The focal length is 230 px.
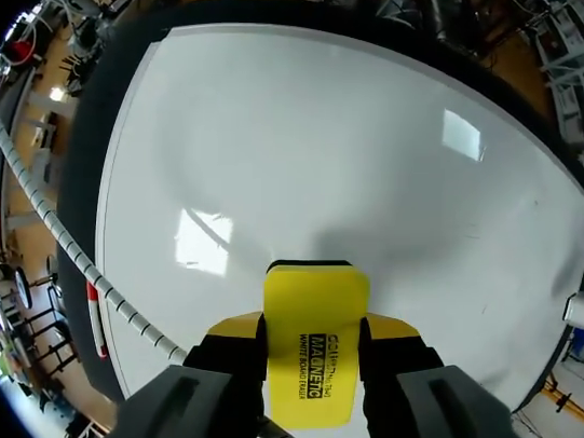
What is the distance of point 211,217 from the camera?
0.181 metres

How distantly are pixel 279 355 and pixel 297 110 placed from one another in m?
0.175

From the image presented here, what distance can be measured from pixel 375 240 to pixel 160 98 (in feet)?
0.806

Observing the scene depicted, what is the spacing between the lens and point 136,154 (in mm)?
182

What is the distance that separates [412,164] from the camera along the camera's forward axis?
0.566ft

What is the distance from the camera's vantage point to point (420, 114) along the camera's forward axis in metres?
0.169

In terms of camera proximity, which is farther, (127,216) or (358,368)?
(127,216)

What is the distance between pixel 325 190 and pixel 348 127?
0.186 feet

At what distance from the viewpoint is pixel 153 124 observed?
18.0 cm

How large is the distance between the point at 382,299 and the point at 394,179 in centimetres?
10.5

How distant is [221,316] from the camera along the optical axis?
18.6cm

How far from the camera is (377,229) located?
17.7 centimetres

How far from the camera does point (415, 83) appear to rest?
0.167 m

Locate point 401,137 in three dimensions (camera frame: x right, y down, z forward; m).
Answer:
(0.093, -0.071, 0.172)

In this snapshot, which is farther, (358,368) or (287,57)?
(287,57)

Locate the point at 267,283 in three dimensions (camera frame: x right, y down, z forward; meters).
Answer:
(-0.011, 0.028, 0.097)

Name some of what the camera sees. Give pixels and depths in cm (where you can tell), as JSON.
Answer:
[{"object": "eraser", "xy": [315, 347], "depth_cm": 9.3}, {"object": "marker", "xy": [95, 322]}, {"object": "white board", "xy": [318, 137], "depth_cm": 17.5}]
